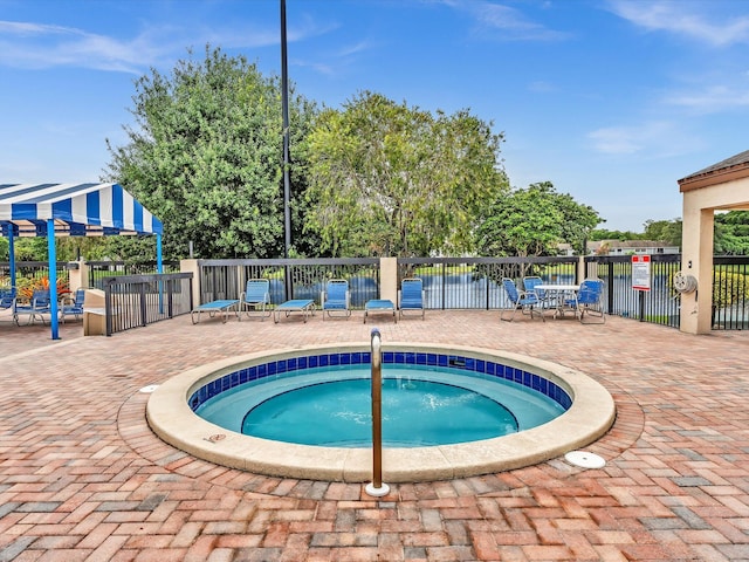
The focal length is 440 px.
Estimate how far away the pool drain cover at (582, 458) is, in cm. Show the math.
Edge pixels: (564, 455), (605, 464)
Physical span ≈ 27.4 cm
Span in pixels = √((605 − 564)² + (464 − 455)²) = 42 px
Depth = focal length × physical span ÷ span in pixels = 440 × 27.4 ÷ 42 = 287.0 cm
